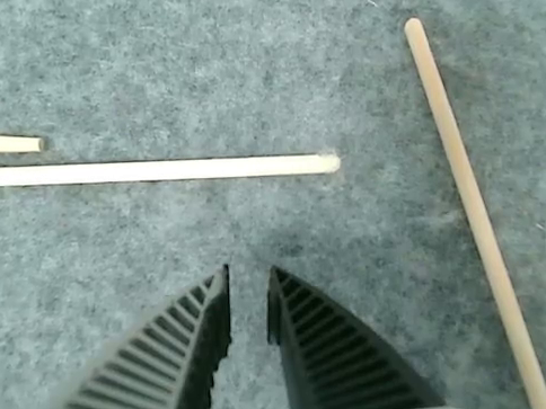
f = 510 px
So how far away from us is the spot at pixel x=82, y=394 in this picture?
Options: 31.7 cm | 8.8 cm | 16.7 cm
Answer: 8.8 cm
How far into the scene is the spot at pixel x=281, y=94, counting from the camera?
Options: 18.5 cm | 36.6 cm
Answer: 18.5 cm
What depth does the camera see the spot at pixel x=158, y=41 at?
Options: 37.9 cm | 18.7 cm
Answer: 18.7 cm
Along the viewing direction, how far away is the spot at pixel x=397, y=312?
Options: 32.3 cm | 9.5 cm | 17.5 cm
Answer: 17.5 cm
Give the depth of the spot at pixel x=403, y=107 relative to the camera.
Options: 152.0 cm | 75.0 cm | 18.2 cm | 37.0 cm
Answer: 18.2 cm
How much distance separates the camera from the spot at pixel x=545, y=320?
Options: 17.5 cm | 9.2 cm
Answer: 17.5 cm
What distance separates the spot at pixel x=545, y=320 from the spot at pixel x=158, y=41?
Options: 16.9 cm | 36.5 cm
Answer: 16.9 cm
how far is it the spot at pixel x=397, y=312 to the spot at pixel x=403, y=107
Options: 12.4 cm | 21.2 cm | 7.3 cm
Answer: 7.3 cm
